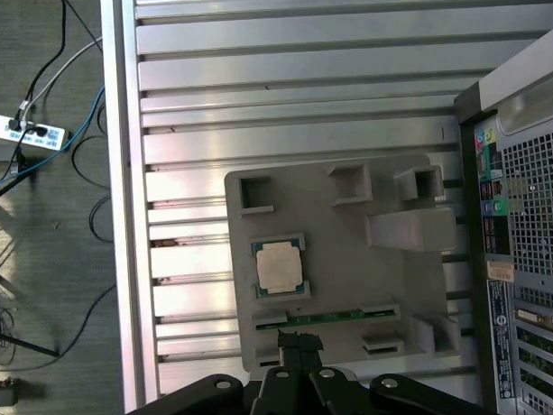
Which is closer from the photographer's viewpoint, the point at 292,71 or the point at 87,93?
the point at 292,71

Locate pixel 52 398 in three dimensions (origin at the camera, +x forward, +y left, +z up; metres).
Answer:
(1.167, 0.745, -0.636)

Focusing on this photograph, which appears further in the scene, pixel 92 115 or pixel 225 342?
pixel 92 115

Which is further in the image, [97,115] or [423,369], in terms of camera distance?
[97,115]

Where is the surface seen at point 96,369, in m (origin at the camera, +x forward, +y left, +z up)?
(1.169, 0.597, -0.539)

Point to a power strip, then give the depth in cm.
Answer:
[25,132], 116.6 cm

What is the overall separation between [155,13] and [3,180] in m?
1.054

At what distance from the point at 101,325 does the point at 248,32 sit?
112.3 cm

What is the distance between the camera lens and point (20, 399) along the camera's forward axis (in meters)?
1.164

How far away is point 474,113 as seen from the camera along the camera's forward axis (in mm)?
340

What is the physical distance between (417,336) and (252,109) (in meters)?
0.288

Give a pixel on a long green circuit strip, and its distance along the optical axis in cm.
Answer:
(332, 318), 35.5 cm

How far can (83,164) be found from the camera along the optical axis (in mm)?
1199

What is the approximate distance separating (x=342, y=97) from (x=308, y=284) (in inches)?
7.94

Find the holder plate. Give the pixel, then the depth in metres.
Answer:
[350, 262], 0.369 metres

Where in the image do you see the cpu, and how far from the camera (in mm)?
(280, 266), 352 mm

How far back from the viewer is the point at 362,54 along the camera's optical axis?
0.388 metres

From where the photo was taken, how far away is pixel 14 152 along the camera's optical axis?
3.725ft

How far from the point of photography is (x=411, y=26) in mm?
391

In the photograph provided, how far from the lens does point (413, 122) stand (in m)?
0.385

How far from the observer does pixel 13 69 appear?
4.005 ft
